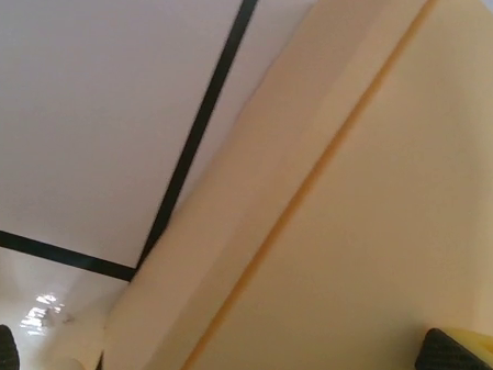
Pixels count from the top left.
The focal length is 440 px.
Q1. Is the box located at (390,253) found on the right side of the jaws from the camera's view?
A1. yes

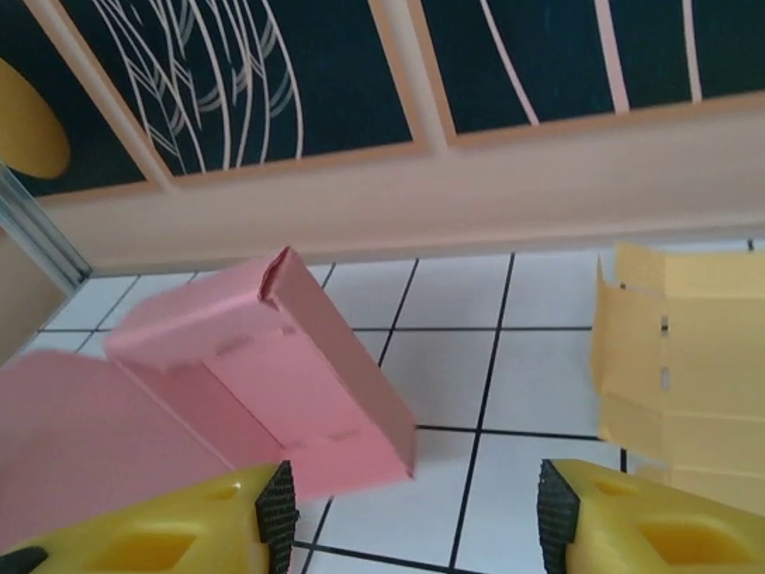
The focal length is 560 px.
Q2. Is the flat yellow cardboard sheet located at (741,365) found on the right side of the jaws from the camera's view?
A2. yes

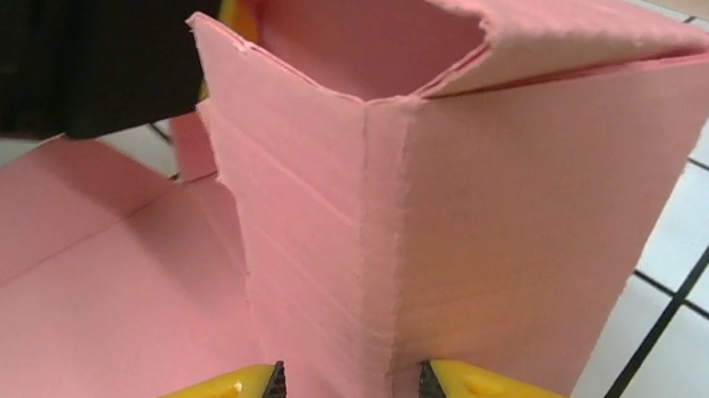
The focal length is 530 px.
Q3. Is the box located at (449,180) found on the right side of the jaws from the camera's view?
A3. yes

